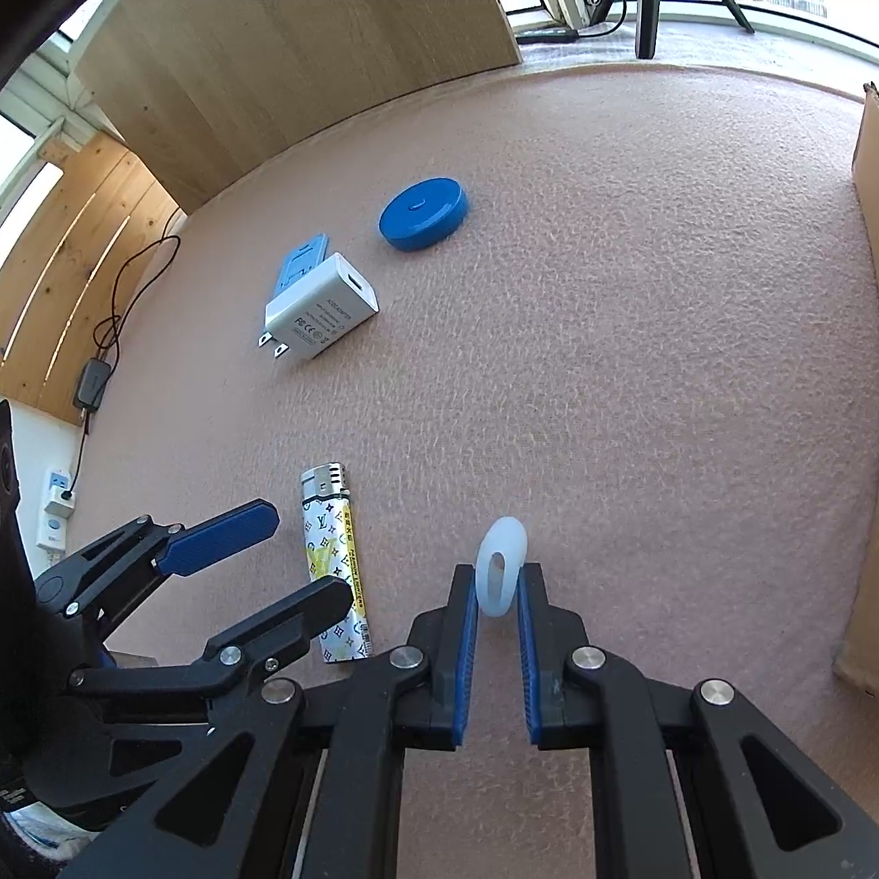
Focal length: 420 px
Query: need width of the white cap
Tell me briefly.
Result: About 13 mm across.
